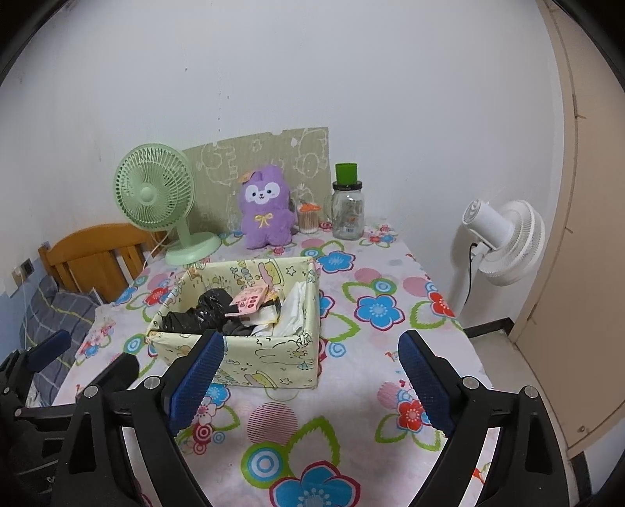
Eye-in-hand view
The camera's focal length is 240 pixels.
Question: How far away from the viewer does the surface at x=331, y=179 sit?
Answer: around 663 millimetres

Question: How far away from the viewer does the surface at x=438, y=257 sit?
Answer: around 804 millimetres

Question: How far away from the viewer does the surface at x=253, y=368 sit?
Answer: around 244 millimetres

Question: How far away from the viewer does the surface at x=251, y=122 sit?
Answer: around 566 millimetres

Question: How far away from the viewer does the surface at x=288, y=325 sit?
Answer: around 275 millimetres

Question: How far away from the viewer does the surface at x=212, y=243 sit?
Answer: around 632 millimetres

